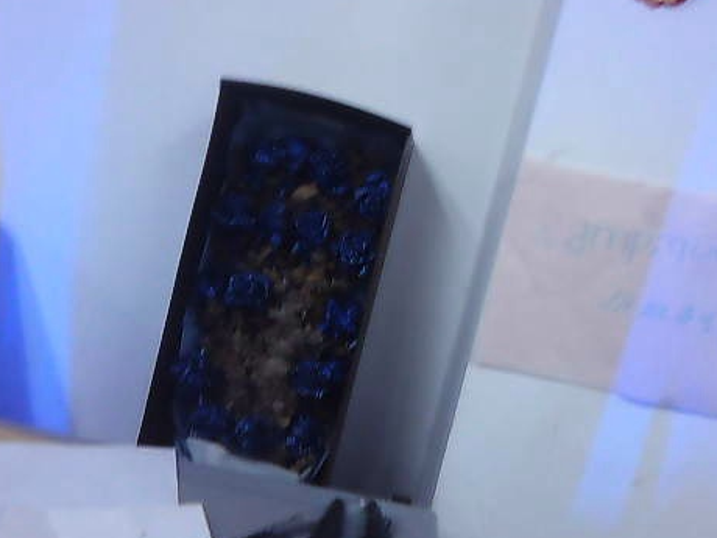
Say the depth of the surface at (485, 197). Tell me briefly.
It's about 33.8 in away.
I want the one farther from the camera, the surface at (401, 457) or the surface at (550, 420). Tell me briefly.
That's the surface at (401, 457).
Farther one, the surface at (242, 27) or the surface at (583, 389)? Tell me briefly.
The surface at (242, 27) is the farther one.
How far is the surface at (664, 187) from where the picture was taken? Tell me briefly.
I'd estimate 25.7 in.
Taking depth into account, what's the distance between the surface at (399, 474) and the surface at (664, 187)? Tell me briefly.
Around 20.5 in.
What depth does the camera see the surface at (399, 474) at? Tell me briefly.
37.7 in or so.
